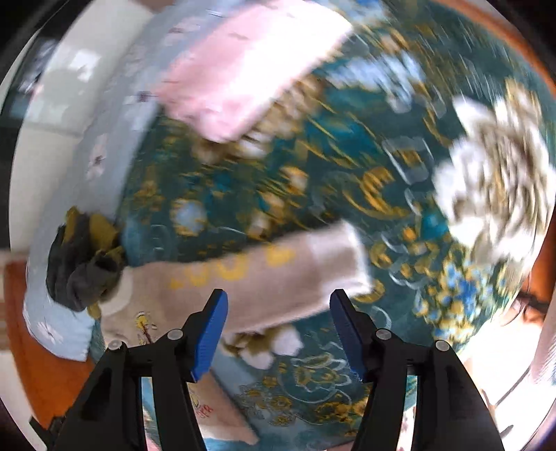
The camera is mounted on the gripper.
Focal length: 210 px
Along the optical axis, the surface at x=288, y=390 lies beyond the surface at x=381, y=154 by 5.2 centimeters.
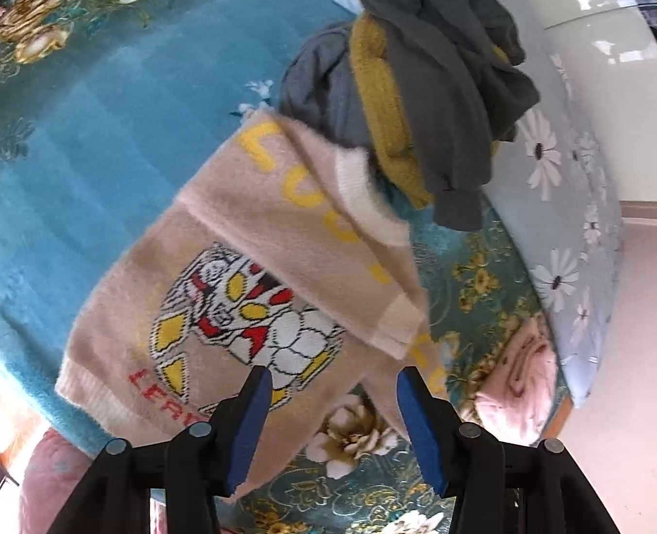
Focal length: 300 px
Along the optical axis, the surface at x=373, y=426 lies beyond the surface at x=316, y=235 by 5.6 centimeters.
